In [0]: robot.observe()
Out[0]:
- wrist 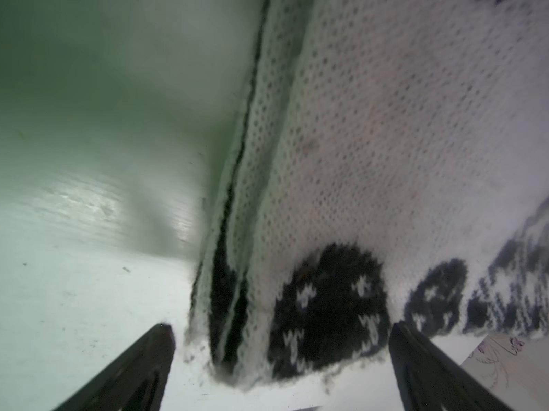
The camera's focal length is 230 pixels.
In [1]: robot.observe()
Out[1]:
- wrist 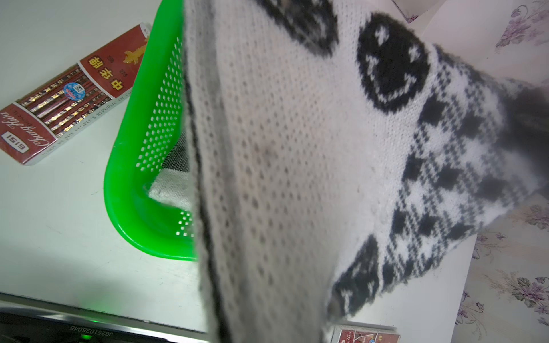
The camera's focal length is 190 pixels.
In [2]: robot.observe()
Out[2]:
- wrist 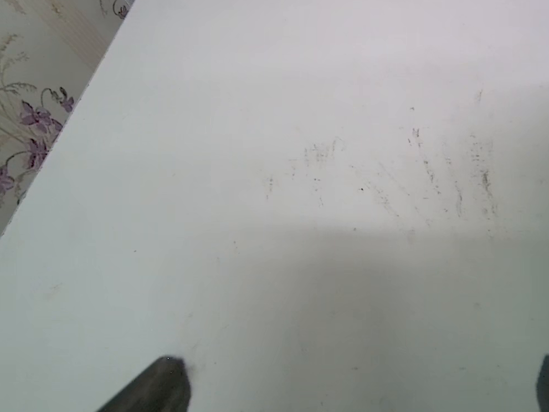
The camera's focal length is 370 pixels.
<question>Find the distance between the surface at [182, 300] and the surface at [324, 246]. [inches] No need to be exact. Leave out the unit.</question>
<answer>3</answer>
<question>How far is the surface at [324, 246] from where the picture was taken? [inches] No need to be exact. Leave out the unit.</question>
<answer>8</answer>
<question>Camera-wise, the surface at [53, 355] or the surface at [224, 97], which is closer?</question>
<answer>surface at [53, 355]</answer>
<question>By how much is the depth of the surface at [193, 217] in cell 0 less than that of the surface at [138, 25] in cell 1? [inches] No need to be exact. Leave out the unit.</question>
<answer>5</answer>
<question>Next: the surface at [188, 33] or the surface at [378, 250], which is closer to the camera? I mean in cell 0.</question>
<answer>surface at [188, 33]</answer>
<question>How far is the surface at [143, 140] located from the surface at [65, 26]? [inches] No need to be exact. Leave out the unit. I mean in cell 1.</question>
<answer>7</answer>
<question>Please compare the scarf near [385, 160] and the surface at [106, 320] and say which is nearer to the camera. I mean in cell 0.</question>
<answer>scarf near [385, 160]</answer>
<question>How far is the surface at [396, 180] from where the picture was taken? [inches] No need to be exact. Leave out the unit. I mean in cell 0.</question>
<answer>4</answer>
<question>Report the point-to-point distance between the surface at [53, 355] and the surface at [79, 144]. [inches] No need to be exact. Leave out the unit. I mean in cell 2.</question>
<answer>6</answer>
